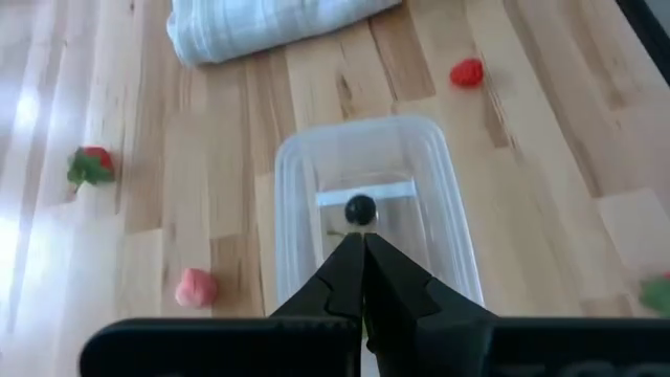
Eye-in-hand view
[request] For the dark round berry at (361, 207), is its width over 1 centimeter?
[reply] yes
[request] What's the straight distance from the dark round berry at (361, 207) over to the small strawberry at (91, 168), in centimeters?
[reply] Around 25.4 centimeters.
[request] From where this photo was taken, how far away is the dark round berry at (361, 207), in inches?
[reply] I'd estimate 10.3 inches.
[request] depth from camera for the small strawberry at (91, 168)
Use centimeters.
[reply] About 31.1 centimeters from the camera.
